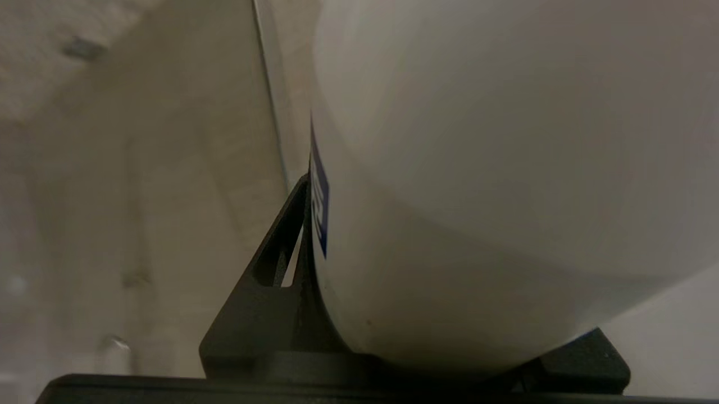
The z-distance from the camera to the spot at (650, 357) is 7.9in.
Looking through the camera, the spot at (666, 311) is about 7.6in away.
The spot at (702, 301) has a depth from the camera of 7.3in.
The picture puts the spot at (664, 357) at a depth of 7.8in.
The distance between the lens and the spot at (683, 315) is 7.5in.
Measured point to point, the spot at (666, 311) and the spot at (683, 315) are 0.3in apart.
